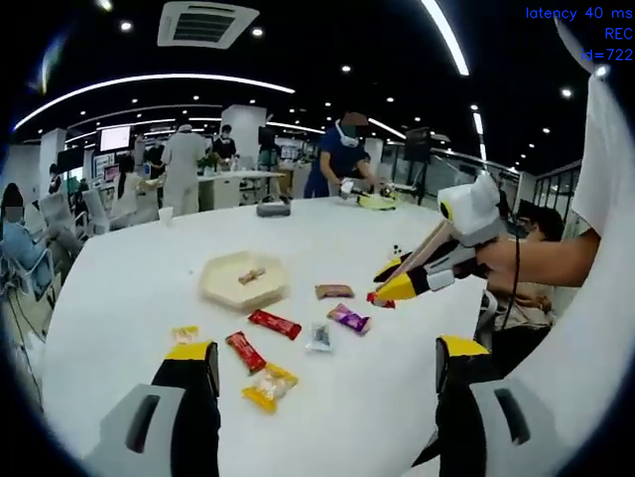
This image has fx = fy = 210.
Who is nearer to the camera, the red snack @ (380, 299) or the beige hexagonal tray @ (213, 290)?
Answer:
Pretty sure it's the red snack.
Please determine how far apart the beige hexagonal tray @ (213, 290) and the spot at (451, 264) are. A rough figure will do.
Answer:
Roughly 45 centimeters in a straight line.
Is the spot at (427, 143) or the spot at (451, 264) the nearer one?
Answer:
Pretty sure it's the spot at (451, 264).
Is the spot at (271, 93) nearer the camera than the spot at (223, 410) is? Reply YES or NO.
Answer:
NO.
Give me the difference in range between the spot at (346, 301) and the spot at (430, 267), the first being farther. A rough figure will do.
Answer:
Close to 23 centimeters.
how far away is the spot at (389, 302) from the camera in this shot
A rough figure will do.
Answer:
About 26 centimeters.
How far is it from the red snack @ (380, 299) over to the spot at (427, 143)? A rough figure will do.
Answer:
Looks like 194 centimeters.
